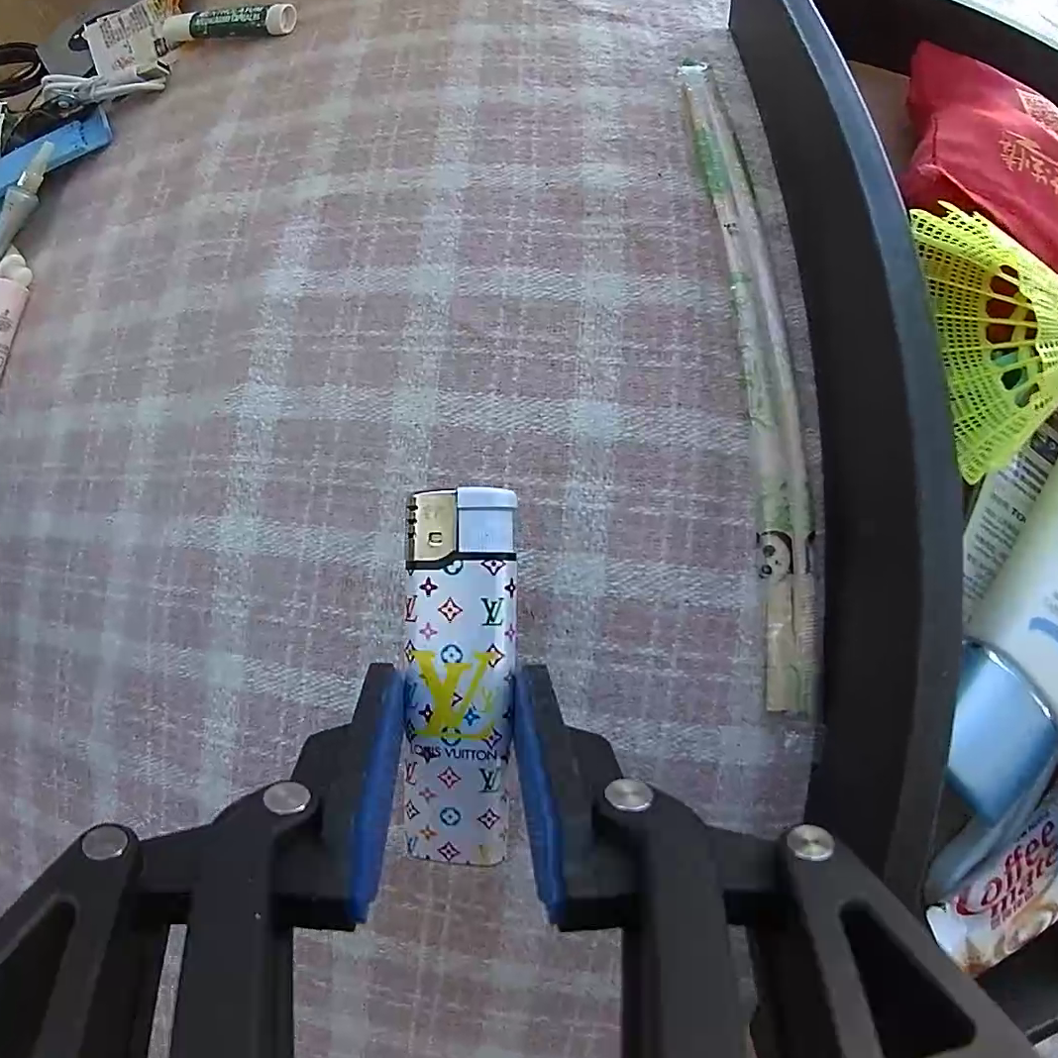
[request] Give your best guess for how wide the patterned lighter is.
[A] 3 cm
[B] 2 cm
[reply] [B] 2 cm
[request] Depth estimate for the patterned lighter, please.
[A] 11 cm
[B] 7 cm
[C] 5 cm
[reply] [A] 11 cm
